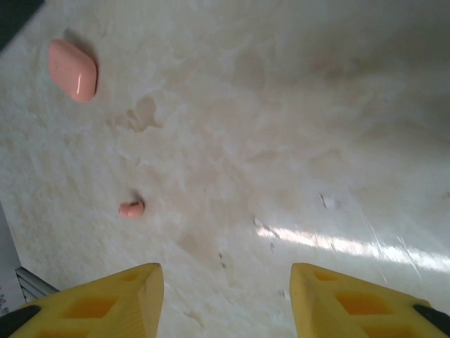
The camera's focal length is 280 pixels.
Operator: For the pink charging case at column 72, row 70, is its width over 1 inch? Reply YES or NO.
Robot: YES
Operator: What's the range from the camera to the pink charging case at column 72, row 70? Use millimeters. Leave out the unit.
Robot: 242
